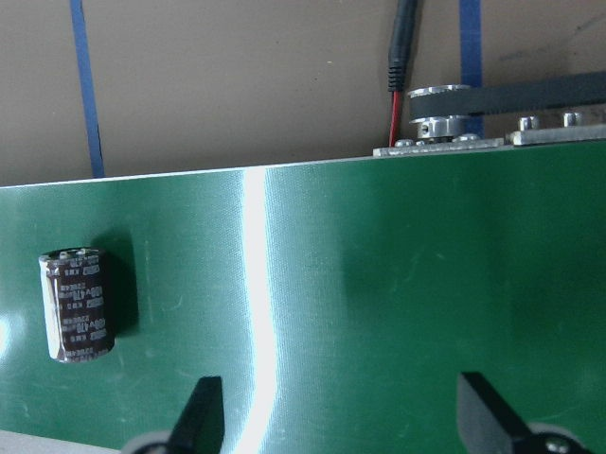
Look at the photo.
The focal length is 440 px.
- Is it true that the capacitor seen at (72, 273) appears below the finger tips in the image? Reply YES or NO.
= NO.
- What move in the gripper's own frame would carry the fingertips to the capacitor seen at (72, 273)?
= Left: 122 mm, up: 32 mm, forward: 50 mm.
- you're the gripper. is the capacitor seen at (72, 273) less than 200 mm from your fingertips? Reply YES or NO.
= YES.
